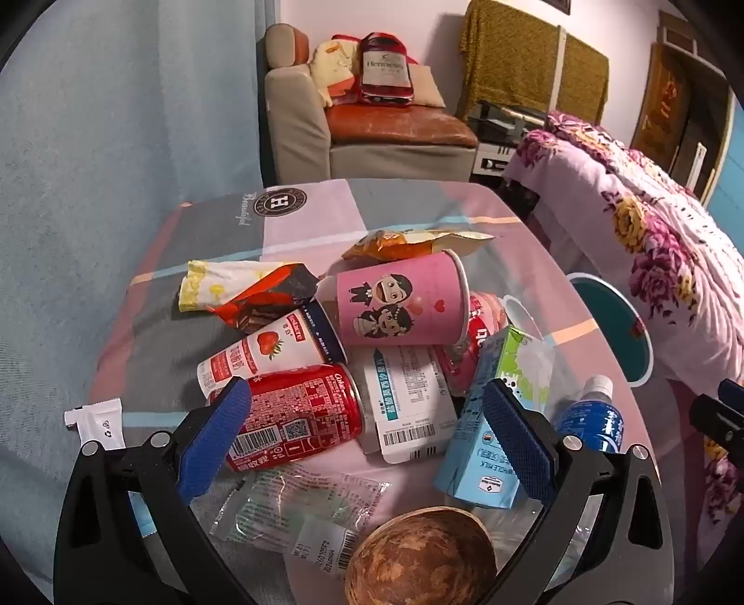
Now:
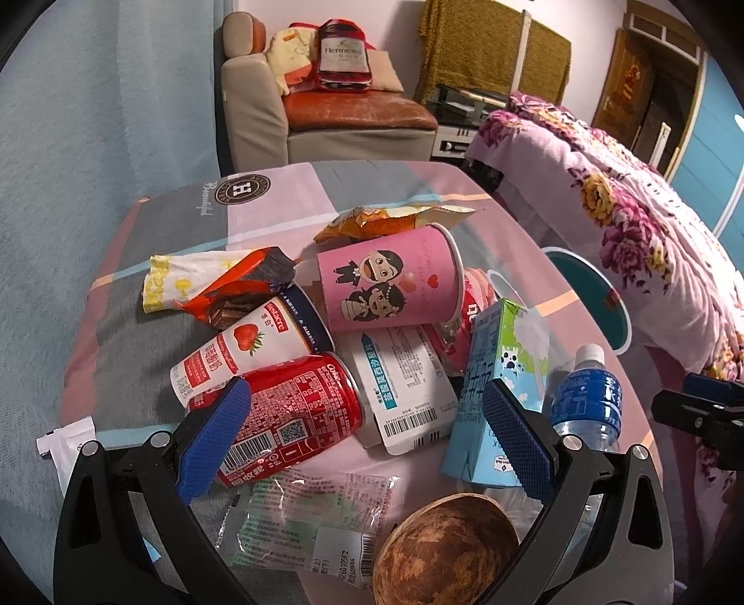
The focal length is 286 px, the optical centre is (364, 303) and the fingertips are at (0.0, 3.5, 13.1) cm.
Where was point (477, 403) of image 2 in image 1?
[472, 424]
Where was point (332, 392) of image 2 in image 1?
[336, 399]
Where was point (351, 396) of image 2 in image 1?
[353, 405]
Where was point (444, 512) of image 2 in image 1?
[429, 523]
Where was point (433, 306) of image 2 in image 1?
[439, 329]
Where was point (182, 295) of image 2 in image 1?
[215, 299]
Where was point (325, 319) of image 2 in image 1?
[339, 333]
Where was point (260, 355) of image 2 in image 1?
[278, 360]
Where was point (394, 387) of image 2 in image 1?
[397, 401]
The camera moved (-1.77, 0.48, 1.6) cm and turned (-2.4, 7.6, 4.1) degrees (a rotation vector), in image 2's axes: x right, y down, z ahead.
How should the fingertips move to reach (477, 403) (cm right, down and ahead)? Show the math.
Match in image 1: (472, 424)
Lens distortion: significant, but it mostly cancels in the depth
Without the rotation = (472, 424) rotated by (2.4, -7.6, -4.1) degrees = (437, 399)
Parallax in x = 437 - 477 = -40 px
Pixels from centre = 437 - 364 = 73 px
Depth = (focal length · move right - pixels from centre · move ahead) / parallax = (286 · (-1.77) - 73 · 1.6) / (-40) = (-506.22 - 116.8) / (-40) = -623.02 / (-40) = 15.6 cm
Right of the camera ≈ 6.8 cm
Down from the camera ≈ 6.0 cm
Offset = (right, down, depth) - fingertips = (6.8, 6.0, 15.6) - (0.0, 3.5, 13.1) = (6.8, 2.5, 2.5) cm
Between the fingers? no
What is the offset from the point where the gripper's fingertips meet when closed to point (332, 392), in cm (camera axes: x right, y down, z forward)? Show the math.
Match in image 1: (336, 399)
Lens distortion: small
Without the rotation = (336, 399) rotated by (2.4, -7.6, -4.1) degrees = (304, 391)
Parallax in x = 304 - 332 = -28 px
Pixels from centre = 304 - 364 = -60 px
Depth = (focal length · move right - pixels from centre · move ahead) / parallax = (286 · (-1.77) - (-60) · 1.6) / (-28) = (-506.22 - (-96)) / (-28) = -410.22 / (-28) = 14.7 cm
Right of the camera ≈ -1.7 cm
Down from the camera ≈ 4.7 cm
Offset = (right, down, depth) - fingertips = (-1.7, 4.7, 14.7) - (0.0, 3.5, 13.1) = (-1.7, 1.2, 1.6) cm
Between the fingers? maybe
